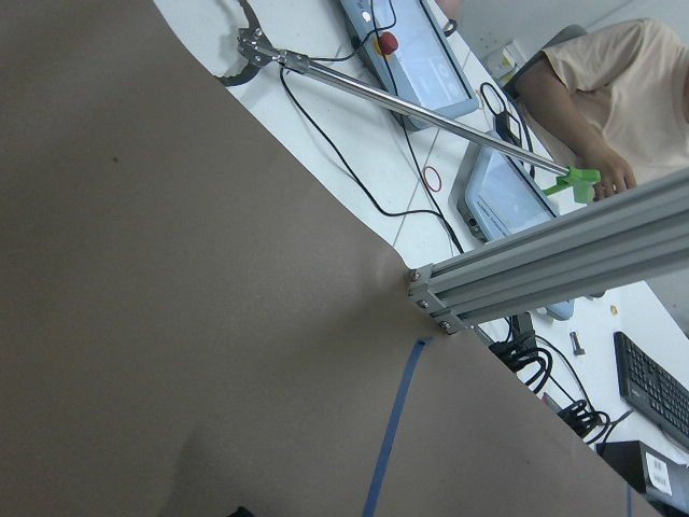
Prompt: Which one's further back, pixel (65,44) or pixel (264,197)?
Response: pixel (264,197)

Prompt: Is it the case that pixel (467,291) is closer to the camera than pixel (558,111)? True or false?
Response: True

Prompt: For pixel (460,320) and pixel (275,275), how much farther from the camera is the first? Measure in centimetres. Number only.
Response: 8.9

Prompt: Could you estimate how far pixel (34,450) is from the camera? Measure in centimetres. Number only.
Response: 24.0

